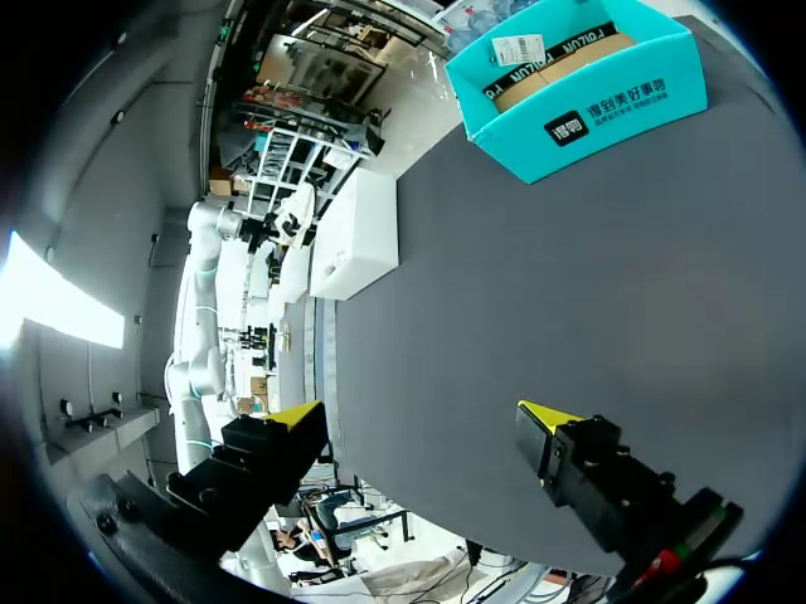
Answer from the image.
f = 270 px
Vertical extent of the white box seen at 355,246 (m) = 0.146
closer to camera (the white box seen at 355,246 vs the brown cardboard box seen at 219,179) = white box
